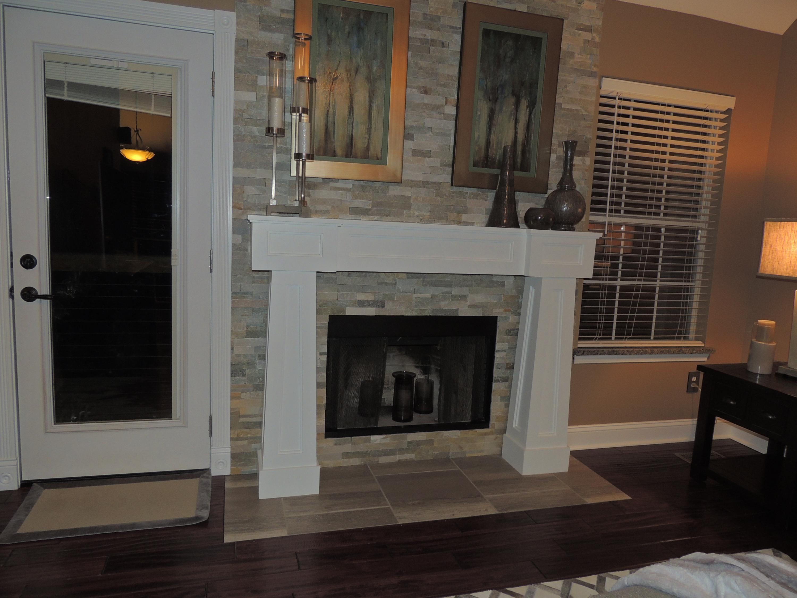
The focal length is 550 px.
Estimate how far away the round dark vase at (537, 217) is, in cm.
271.8
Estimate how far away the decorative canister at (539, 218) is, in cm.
271.8
